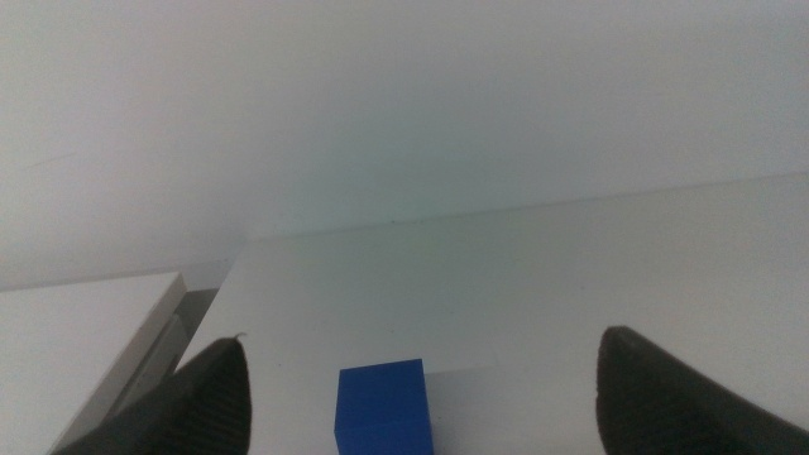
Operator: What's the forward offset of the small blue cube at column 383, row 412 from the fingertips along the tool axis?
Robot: 15.0 cm
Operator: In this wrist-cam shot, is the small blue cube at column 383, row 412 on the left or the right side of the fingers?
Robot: left
